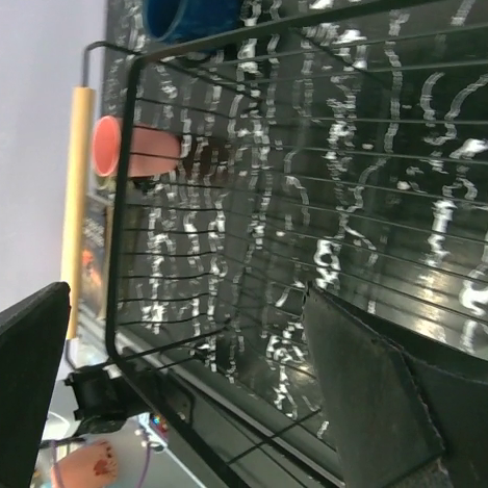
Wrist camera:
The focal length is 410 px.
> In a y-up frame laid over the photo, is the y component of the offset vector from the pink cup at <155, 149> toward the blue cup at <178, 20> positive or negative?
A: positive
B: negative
A: positive
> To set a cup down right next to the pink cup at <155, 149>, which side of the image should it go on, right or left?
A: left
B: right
A: left
